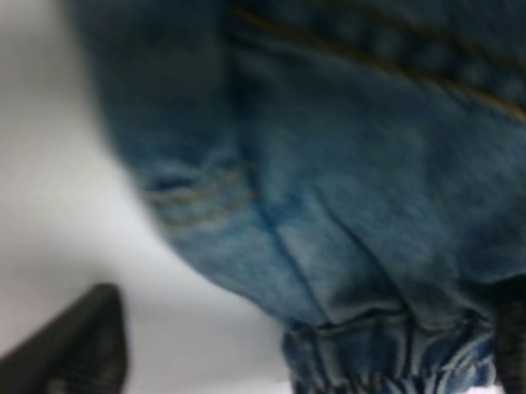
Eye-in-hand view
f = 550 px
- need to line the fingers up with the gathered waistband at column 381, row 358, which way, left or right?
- Right
